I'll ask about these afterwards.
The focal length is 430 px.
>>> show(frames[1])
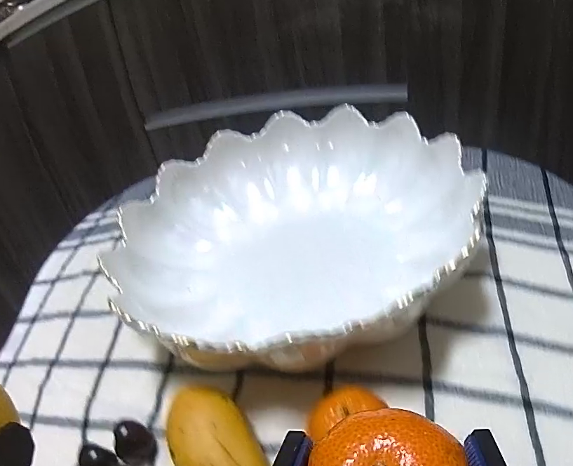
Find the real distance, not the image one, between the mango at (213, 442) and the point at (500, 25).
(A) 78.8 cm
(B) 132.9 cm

A

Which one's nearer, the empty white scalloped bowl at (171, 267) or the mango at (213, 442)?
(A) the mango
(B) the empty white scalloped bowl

A

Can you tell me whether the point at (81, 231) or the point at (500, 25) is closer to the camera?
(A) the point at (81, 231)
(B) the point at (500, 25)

A

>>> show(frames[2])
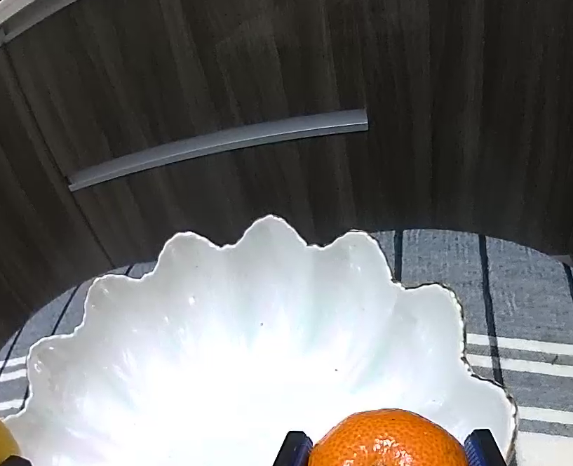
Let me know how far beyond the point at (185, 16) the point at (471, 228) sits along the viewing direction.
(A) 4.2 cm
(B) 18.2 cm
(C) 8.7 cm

B

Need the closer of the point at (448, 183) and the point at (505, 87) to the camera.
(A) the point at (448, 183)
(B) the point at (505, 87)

B

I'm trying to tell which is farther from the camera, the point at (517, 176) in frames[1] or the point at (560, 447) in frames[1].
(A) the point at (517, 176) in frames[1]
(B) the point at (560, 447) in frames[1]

A

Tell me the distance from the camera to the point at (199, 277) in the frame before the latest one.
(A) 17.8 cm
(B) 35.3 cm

B

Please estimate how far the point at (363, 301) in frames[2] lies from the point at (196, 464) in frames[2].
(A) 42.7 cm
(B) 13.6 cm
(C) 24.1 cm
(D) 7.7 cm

B

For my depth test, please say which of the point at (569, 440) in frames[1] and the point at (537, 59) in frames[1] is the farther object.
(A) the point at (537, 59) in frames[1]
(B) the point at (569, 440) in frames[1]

A

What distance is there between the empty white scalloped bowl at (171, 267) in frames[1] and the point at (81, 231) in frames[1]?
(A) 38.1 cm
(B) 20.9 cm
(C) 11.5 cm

B

